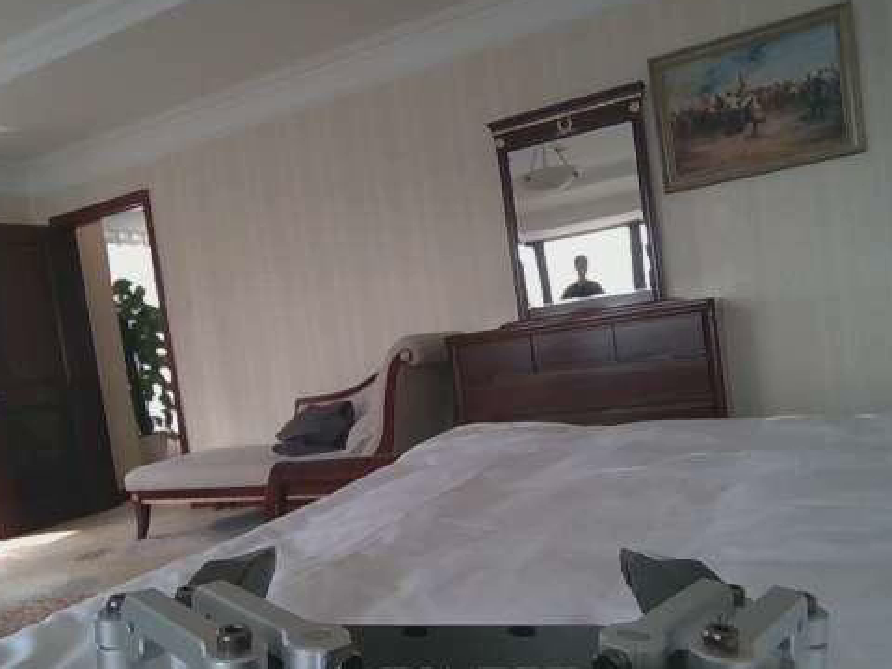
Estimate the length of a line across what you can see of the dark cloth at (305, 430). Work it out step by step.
Actual size ≈ 40.5 cm
Edges: (277, 435), (352, 423)
Apparent size = √((352 − 277)² + (435 − 423)²) = 76 px
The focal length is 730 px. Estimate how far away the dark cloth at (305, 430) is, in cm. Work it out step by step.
Distance from the camera = focal length × actual size ÷ apparent size = 730 × 40.5 ÷ 76 = 389.0 cm
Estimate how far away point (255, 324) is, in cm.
444.4
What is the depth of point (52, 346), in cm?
496.5
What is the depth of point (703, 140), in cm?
324.9
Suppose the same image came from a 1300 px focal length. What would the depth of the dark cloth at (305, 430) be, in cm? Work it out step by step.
Distance from the camera = focal length × actual size ÷ apparent size = 1300 × 40.5 ÷ 76 = 692.8 cm
